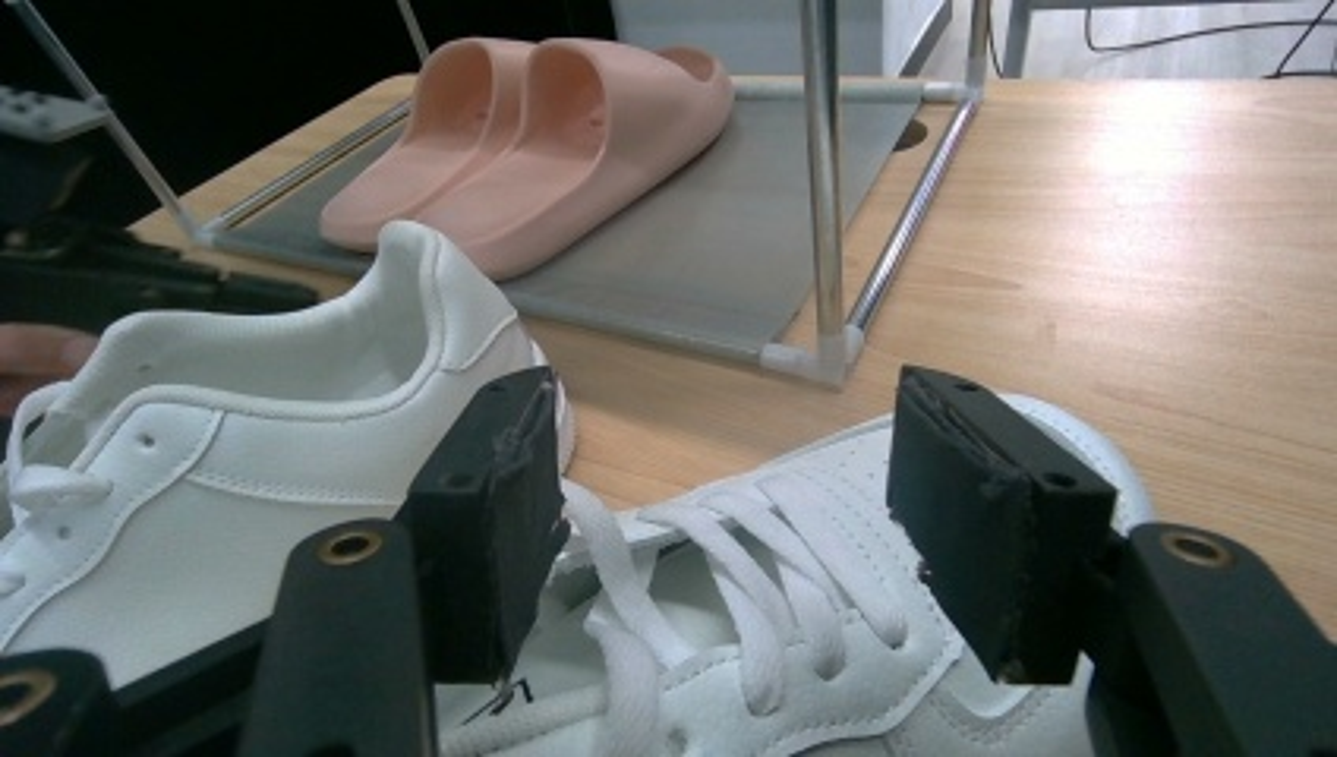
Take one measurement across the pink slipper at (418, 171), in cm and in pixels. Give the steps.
Physical size ≈ 16.1 cm
Endpoints: (364, 250), (508, 43)
Size in the image = √((508 - 364)² + (250 - 43)²) = 252 px
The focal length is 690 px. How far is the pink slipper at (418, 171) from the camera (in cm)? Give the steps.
Distance from the camera = focal length × physical size / size in the image = 690 × 16.1 / 252 = 44.1 cm
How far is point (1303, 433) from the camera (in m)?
0.220
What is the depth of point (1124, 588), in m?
0.065
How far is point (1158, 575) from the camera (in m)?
0.062
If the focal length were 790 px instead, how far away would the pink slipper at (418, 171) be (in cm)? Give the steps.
Distance from the camera = focal length × physical size / size in the image = 790 × 16.1 / 252 = 50.5 cm
